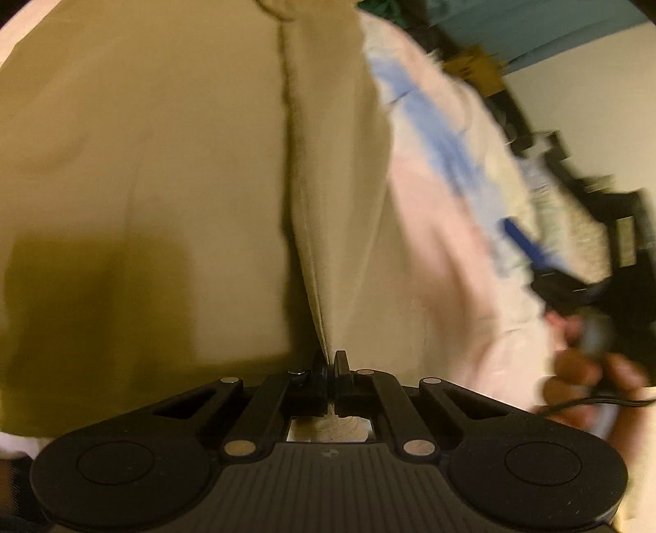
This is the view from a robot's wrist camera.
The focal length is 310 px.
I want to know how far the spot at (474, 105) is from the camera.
The camera is 56.1 centimetres from the spot at (474, 105).
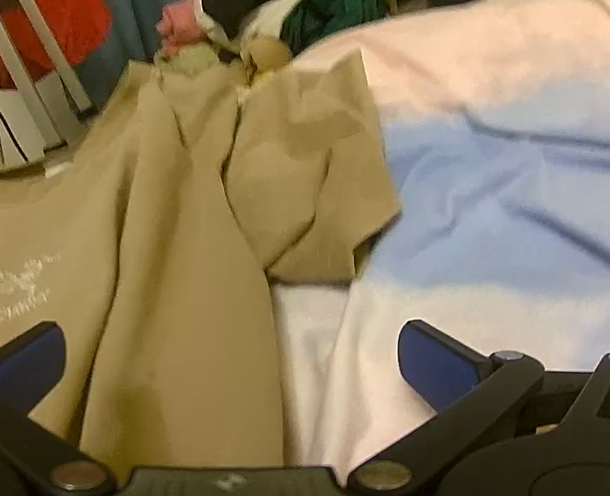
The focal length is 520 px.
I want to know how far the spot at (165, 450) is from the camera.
The camera is 16.9 centimetres from the spot at (165, 450).
